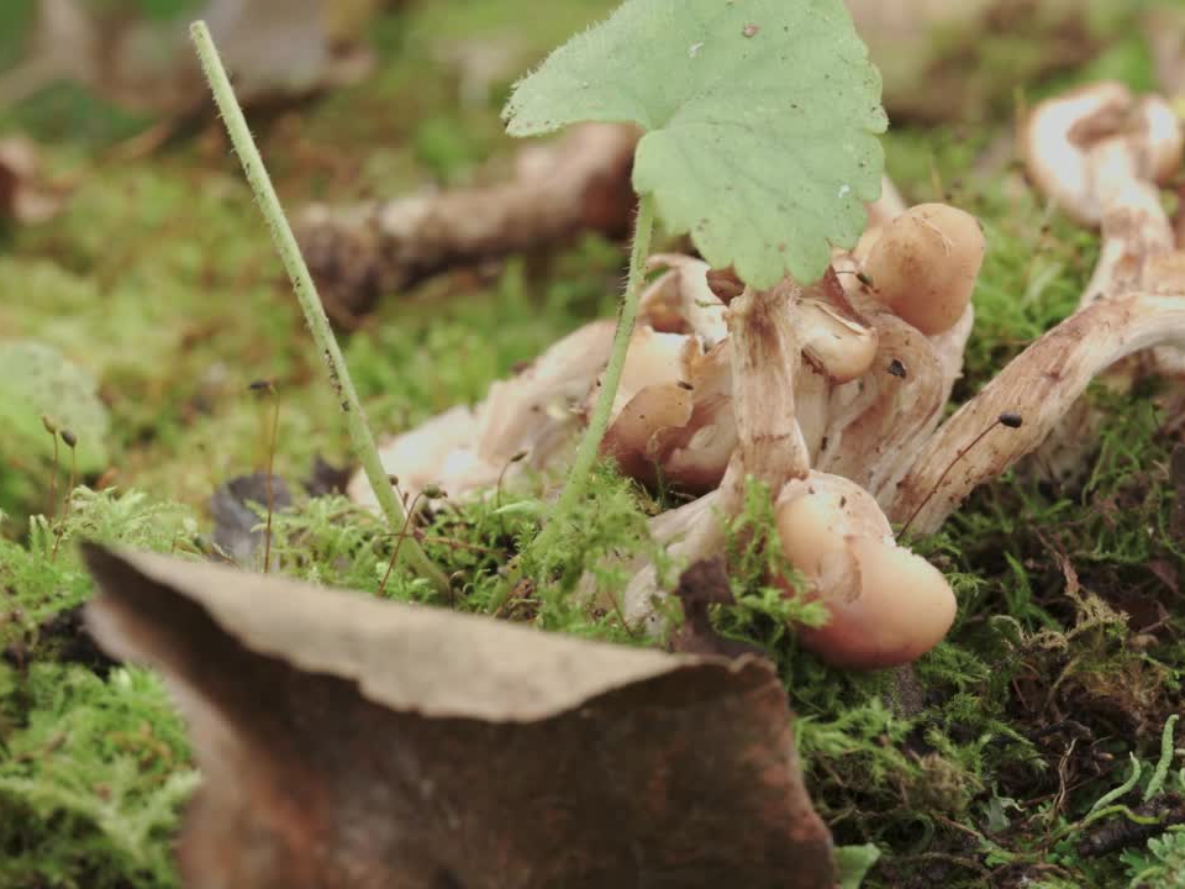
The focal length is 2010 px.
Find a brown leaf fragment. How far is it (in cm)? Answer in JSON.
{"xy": [453, 742], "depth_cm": 13.5}
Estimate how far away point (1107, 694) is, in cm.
16.4
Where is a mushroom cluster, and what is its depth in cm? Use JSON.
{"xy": [905, 347], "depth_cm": 16.7}
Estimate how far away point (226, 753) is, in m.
0.131
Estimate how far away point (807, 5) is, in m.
0.156
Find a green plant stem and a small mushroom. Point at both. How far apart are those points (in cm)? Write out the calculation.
Green plant stem: at (310, 303), depth ~ 16.0 cm
Small mushroom: at (1058, 369), depth ~ 17.2 cm
Offset in the image plane ~ 6.2 cm
Depth offset = 17.2 - 16.0 = 1.2 cm
Straight-line distance = sqrt(offset in the image plane**2 + depth offset**2) = sqrt(6.2**2 + 1.2**2) = 6.3 cm
